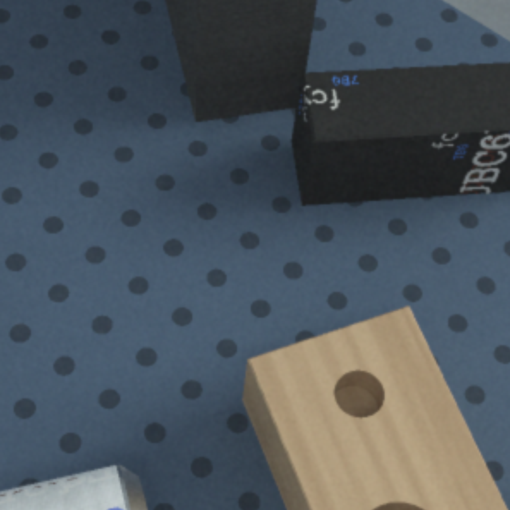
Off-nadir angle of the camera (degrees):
29
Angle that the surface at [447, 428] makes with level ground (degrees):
0
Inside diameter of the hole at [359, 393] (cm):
1.4
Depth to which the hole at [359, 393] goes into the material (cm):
1.2
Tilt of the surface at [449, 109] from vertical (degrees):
90
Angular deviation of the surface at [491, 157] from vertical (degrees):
0
